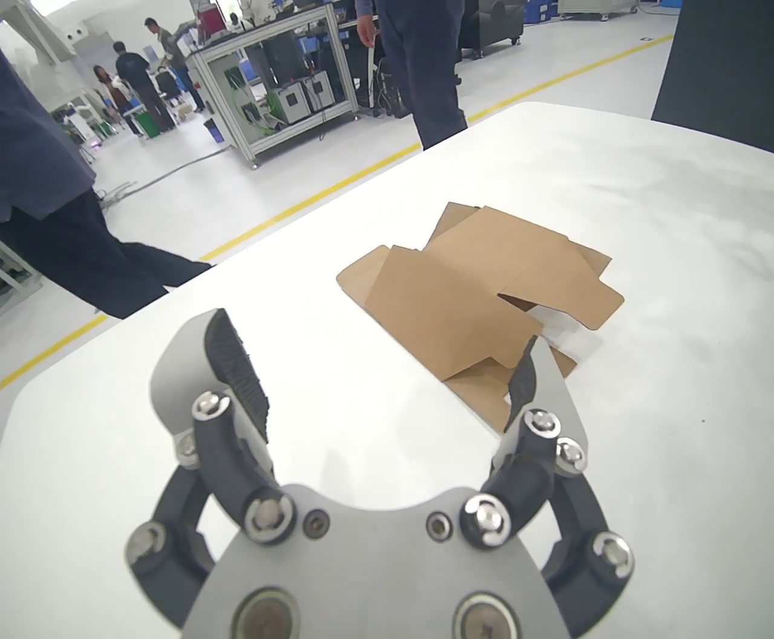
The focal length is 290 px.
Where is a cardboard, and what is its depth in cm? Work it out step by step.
Location: (455, 300)
Opposite edges: (416, 358), (538, 225)
Apparent size = √((538 − 416)² + (358 − 225)²) = 180 px
Actual size ≈ 14.4 cm
Distance from the camera = focal length × actual size ÷ apparent size = 290 × 14.4 ÷ 180 = 23.2 cm
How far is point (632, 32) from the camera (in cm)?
286.3
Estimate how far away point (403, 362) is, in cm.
25.1
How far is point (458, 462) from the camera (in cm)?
19.1
